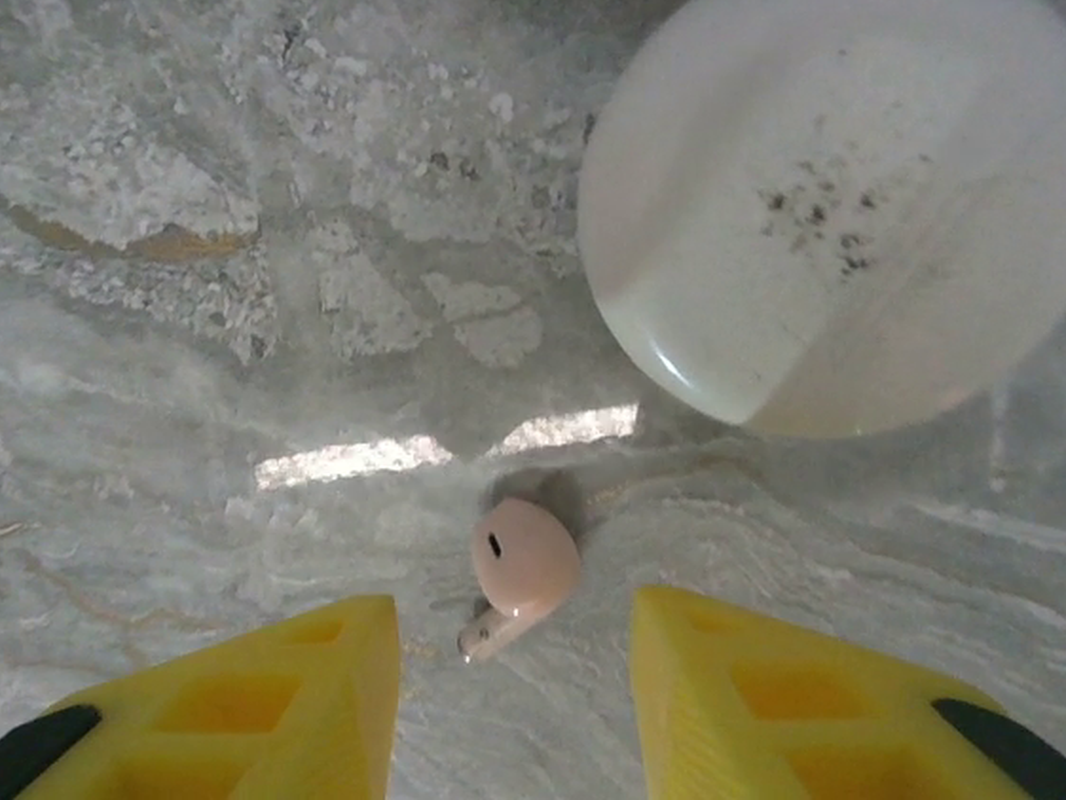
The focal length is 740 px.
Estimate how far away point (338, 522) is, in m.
0.118
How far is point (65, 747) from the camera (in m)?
0.059
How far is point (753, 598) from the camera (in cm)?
11.2
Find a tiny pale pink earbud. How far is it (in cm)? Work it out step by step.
Position in the image: (524, 554)
Edge pixels: (476, 577), (572, 591)
Span in the image = sqrt((572 - 476)^2 + (591 - 577)^2) = 97 px
Actual span ≈ 1.4 cm
Depth = focal length * actual span / span in the image = 740 * 1.4 / 97 = 10.7 cm
